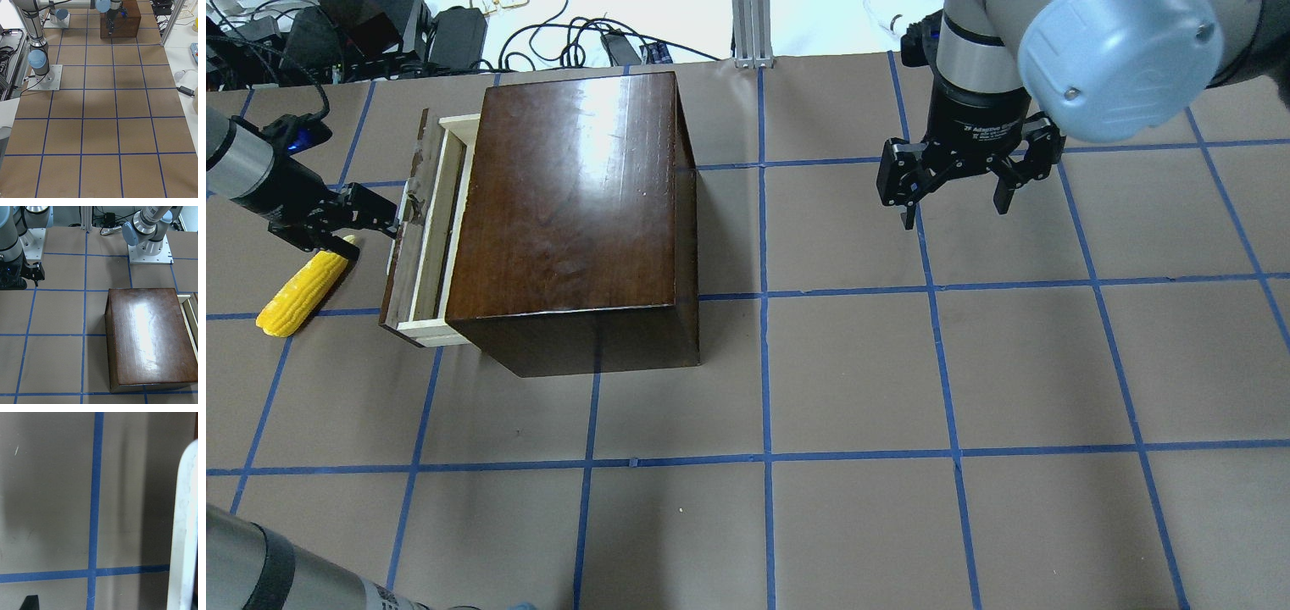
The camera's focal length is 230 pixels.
### What left-right shift would put the TCP in line with the white handle at column 184, row 535?
4.3 cm to the right to line up with the white handle at column 184, row 535.

### Going by the picture from the wrist, should the gripper shift up or shift down to point at the white handle at column 184, row 535?
Move up in the image.

